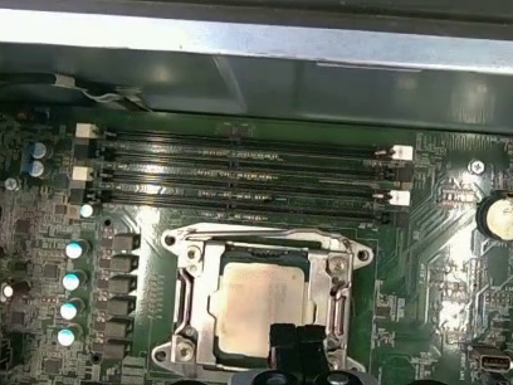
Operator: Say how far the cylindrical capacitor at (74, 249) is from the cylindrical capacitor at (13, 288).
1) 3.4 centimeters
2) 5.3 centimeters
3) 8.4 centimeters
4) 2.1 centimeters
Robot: 1
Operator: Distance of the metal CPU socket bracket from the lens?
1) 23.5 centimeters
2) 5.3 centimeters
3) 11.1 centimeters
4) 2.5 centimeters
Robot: 1
